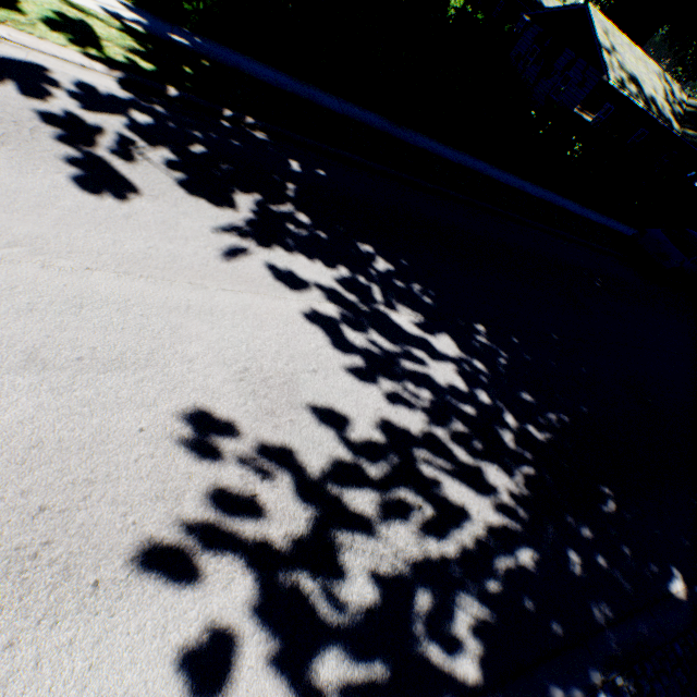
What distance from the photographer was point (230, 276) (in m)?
4.46

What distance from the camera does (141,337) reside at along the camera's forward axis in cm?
352

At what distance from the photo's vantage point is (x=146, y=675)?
2285 millimetres

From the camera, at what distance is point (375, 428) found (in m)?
4.10

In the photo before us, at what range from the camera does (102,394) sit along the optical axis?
3084 millimetres

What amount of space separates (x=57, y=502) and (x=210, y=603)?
4.46ft

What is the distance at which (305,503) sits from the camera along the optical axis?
330cm

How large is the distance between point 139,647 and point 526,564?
12.5ft

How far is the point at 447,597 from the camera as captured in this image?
3.36 meters

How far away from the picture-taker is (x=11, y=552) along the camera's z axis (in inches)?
91.7

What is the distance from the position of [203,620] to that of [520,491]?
3.82m

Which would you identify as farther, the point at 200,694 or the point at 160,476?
the point at 160,476

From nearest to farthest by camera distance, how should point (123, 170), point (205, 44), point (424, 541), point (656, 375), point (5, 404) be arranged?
1. point (5, 404)
2. point (424, 541)
3. point (123, 170)
4. point (205, 44)
5. point (656, 375)

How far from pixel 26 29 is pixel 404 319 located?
7303 mm

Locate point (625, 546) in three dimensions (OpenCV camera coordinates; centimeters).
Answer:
(378, 270, 475)

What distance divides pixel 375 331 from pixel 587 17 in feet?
112

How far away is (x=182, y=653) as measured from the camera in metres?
2.41

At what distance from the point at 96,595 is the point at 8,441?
4.34ft

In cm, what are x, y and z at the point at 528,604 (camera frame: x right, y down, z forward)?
(190, 271, 368)

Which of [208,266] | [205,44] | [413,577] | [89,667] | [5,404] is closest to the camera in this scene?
[89,667]

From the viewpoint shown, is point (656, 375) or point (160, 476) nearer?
point (160, 476)

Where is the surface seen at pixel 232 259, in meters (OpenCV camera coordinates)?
(-1.54, -1.18, 4.64)

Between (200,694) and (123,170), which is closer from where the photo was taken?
(200,694)
